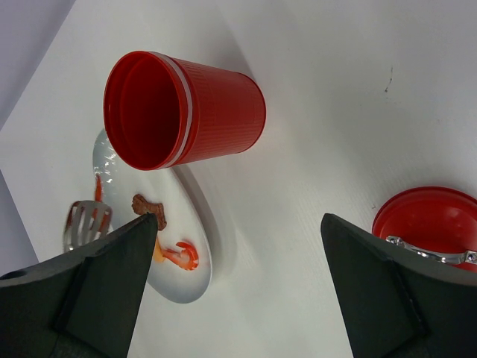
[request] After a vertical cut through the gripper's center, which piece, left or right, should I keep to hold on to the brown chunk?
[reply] left
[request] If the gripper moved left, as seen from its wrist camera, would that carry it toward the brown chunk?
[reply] yes
